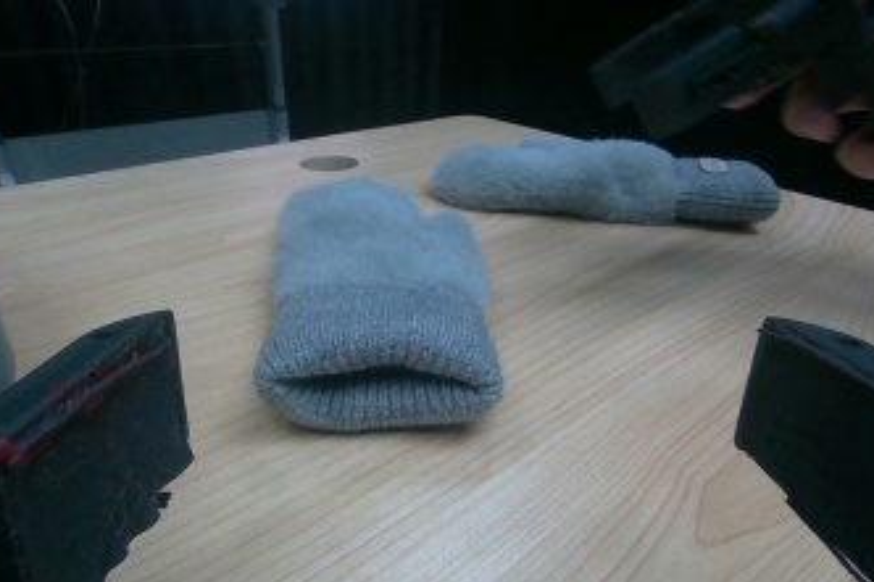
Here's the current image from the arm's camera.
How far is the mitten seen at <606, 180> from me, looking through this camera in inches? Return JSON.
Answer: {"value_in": 15}
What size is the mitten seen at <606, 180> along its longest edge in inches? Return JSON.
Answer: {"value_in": 9}
